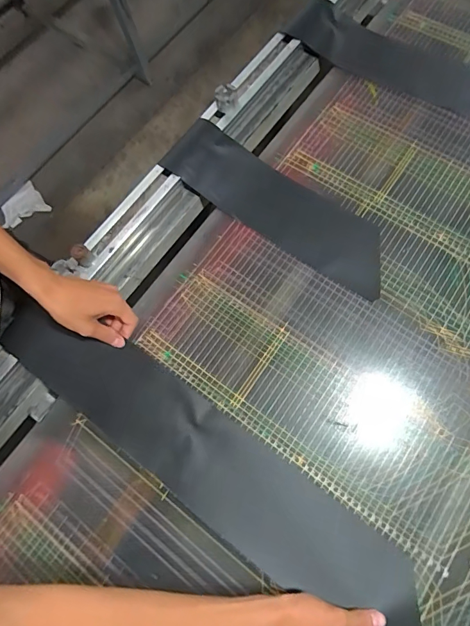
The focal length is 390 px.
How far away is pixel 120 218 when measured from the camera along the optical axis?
63.8 centimetres

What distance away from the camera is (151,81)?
1534 millimetres

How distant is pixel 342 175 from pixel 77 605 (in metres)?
0.626

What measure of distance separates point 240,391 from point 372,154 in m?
0.453

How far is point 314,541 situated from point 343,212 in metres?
0.465

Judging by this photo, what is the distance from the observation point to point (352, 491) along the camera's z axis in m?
0.497

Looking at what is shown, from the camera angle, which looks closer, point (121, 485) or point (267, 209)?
point (121, 485)

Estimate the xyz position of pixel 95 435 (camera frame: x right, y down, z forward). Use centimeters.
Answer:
(-18.9, 16.6, 56.4)

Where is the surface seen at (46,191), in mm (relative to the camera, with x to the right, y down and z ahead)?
(-734, -483, 1561)

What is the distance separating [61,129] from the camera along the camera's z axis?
1.602 meters

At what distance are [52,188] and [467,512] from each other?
1.650m

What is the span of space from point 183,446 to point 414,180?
1.804ft

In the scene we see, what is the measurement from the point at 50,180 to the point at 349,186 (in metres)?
1.353

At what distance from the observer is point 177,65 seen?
149.7 centimetres

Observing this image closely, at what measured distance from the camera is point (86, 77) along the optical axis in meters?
1.605

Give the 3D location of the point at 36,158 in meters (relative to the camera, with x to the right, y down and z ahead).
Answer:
(-0.793, -0.630, 1.598)

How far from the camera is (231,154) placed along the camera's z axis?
2.080 ft

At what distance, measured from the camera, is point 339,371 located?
53.8cm

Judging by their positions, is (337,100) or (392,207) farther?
(337,100)

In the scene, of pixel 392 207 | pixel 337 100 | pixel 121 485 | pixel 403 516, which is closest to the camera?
pixel 403 516

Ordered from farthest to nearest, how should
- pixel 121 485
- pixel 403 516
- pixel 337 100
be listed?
pixel 337 100
pixel 121 485
pixel 403 516

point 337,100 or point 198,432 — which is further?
point 337,100

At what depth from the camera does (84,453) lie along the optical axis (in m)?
0.562
